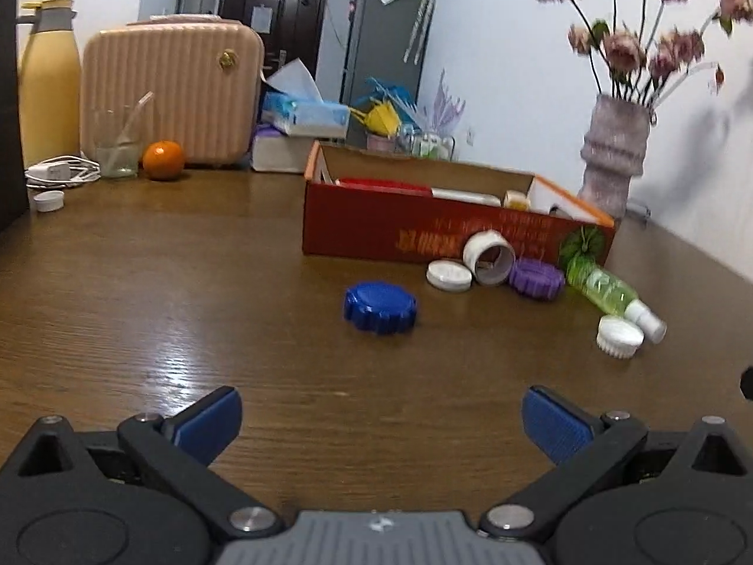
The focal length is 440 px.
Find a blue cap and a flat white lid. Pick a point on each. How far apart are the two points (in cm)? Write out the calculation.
Blue cap: at (380, 305), depth ≈ 30.5 cm
Flat white lid: at (449, 275), depth ≈ 38.9 cm
Difference in the image plane ≈ 6.4 cm
Depth difference = 38.9 - 30.5 = 8.4 cm
Distance = √(difference in the image plane² + depth difference²) = √(6.4² + 8.4²) = 10.6 cm
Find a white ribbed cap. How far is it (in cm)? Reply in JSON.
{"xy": [618, 337], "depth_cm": 31.9}
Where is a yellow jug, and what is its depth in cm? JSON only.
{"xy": [46, 83], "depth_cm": 52.2}
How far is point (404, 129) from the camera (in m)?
2.514
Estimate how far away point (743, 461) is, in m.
0.063
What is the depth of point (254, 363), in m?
0.255
